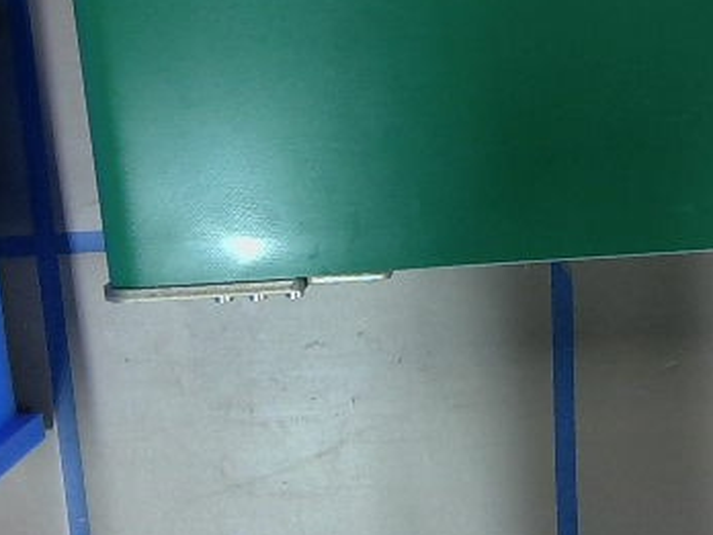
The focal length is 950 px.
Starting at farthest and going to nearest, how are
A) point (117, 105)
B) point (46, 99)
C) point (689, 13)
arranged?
point (46, 99)
point (117, 105)
point (689, 13)

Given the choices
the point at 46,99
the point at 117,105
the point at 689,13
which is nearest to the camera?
the point at 689,13

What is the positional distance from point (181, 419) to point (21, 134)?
0.497 feet

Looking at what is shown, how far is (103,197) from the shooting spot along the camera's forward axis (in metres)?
0.38

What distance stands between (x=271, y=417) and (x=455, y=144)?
0.578 ft

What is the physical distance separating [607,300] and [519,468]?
93mm

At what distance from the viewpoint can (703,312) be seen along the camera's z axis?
435 millimetres

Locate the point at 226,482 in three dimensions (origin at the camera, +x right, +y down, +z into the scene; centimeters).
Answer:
(-6.2, 10.5, 47.5)

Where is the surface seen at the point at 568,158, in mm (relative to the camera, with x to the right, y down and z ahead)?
(82, -42, 359)

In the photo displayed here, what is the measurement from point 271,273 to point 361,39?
97mm

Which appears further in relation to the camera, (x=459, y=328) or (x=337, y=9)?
(x=459, y=328)

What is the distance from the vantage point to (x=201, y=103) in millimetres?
371

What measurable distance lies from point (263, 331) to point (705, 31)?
240mm

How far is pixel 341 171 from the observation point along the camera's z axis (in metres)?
0.37

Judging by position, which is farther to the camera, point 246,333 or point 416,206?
point 246,333

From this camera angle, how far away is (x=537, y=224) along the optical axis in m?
0.36

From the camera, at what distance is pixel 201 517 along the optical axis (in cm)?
48.0

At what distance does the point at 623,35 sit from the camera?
0.35 meters

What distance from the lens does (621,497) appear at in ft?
1.50

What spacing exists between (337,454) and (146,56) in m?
0.21

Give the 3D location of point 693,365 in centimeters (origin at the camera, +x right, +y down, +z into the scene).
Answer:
(16.0, 4.7, 44.0)

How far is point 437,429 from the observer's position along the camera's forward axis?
18.08 inches

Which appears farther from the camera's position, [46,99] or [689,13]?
[46,99]
